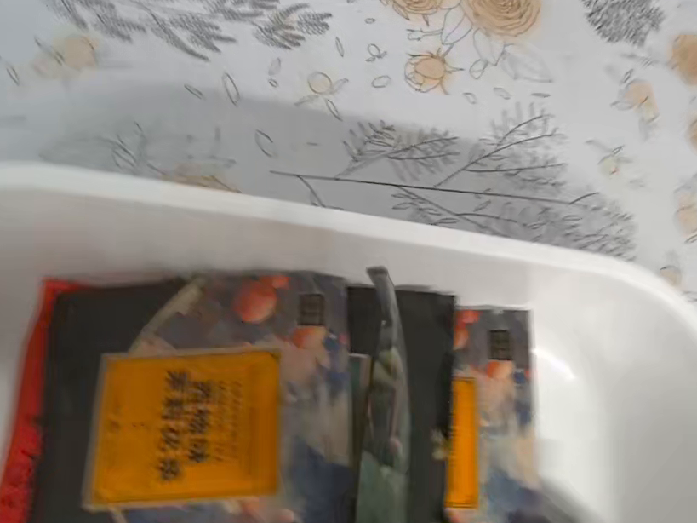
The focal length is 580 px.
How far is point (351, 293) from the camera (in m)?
0.176
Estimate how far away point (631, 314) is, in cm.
17.9
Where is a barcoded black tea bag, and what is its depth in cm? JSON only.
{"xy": [197, 401], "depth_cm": 15.6}
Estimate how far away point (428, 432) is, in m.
0.171
